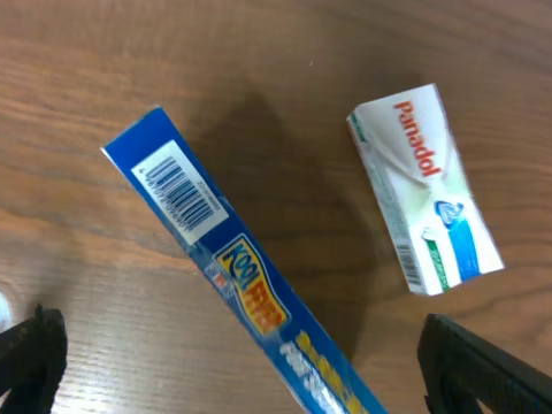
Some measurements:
Q: How far do the arm's fingertips sit from the blue box at (223,276) in millimeters? Number only.
A: 37
Q: What's the forward offset of the white Panadol box at (428,190) from the fingertips along the tool axis in millimeters? Number only.
A: 130
Q: For the white Panadol box at (428,190), what's the left/right correction for the gripper in millimeters? Number only. Positive means left.
A: -108
